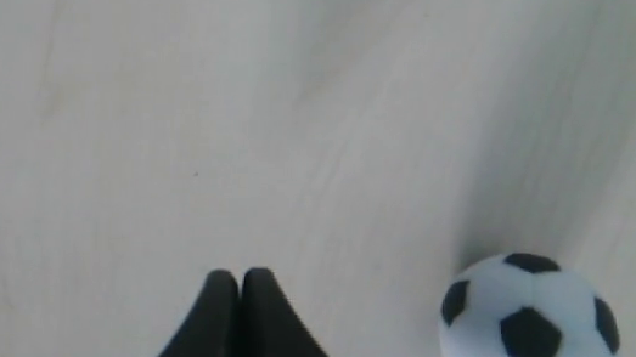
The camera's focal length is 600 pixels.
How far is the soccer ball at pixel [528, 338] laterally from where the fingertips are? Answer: 5.6 centimetres right
